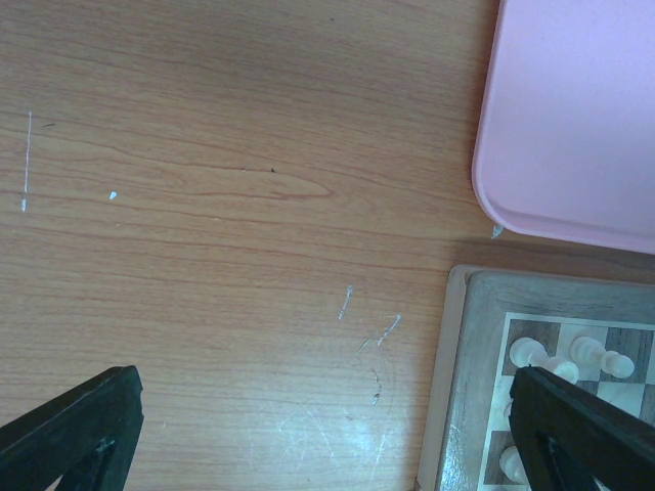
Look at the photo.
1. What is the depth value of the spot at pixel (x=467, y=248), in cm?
22.5
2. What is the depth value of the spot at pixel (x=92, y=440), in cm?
7.6
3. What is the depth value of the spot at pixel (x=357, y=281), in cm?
21.7
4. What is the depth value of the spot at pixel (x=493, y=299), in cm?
20.4
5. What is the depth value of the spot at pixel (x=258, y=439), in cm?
21.7
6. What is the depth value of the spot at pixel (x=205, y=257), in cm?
20.3
